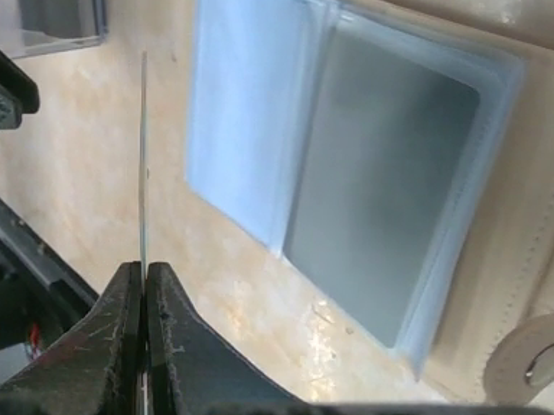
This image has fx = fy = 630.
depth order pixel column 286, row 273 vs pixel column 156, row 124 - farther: pixel column 156, row 124
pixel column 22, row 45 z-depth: 13.6 inches
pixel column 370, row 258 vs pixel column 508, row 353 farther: pixel column 370, row 258
